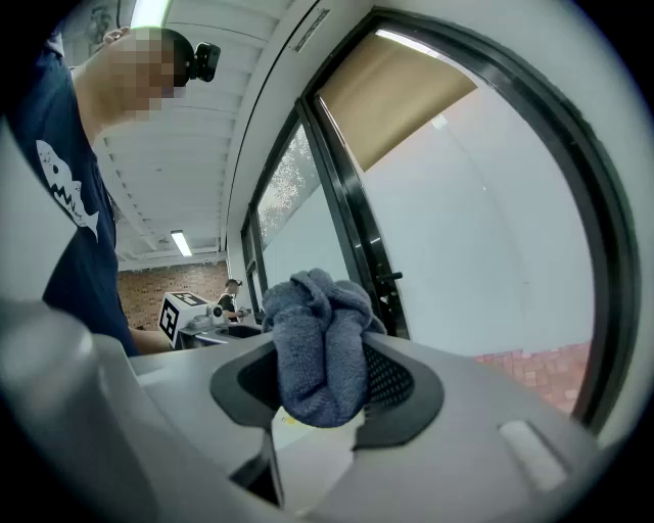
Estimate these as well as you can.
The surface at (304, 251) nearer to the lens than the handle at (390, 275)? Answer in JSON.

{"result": false}

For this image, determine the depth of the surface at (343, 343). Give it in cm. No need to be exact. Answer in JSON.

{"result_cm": 8}

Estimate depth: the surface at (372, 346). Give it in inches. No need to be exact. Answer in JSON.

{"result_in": 3}

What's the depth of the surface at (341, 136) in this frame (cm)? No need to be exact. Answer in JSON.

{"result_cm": 73}

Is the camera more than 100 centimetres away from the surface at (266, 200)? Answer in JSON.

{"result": true}

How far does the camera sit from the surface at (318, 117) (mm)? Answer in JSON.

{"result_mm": 833}

